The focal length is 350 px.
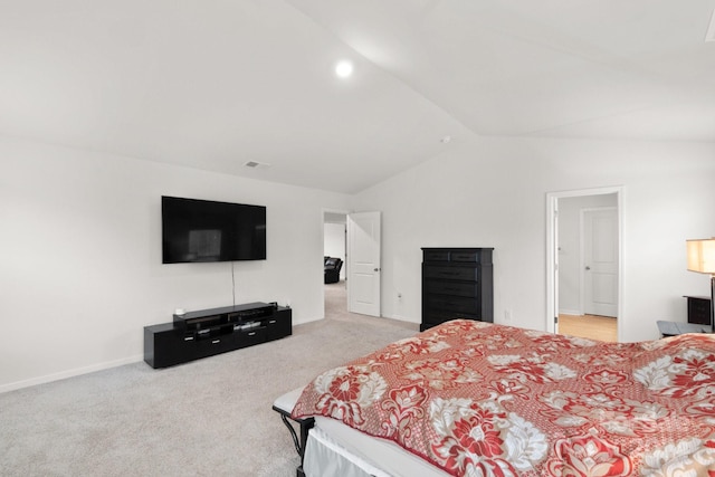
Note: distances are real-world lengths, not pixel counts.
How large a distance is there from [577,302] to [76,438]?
22.6 ft

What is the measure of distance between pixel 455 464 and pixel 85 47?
321cm

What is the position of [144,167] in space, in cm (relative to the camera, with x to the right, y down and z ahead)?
(-240, -81, 395)

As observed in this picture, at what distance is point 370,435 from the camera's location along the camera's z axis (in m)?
1.48

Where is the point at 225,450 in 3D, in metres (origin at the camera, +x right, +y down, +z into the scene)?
(-0.83, 1.33, 2.20)

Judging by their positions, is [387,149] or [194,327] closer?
[194,327]

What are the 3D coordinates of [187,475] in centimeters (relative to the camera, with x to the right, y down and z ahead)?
(-96, 134, 197)

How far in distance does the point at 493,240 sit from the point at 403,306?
5.97 feet

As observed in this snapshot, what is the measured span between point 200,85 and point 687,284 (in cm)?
496

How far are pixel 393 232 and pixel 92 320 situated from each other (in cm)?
419

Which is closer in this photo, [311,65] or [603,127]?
[311,65]

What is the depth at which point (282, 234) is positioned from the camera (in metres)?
5.36

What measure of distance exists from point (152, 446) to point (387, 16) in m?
3.13

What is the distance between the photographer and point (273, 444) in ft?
7.42

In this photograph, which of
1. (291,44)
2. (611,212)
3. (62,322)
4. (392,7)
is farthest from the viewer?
(611,212)

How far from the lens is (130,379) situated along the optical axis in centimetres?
338

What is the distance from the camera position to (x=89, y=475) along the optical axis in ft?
6.51

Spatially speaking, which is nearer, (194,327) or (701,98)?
(701,98)

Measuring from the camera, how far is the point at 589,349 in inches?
84.4

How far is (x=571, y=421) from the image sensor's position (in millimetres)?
1241

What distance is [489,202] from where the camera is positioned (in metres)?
4.89

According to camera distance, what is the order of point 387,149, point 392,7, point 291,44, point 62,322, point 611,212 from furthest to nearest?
point 611,212, point 387,149, point 62,322, point 291,44, point 392,7

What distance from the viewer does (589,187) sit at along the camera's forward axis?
13.3ft
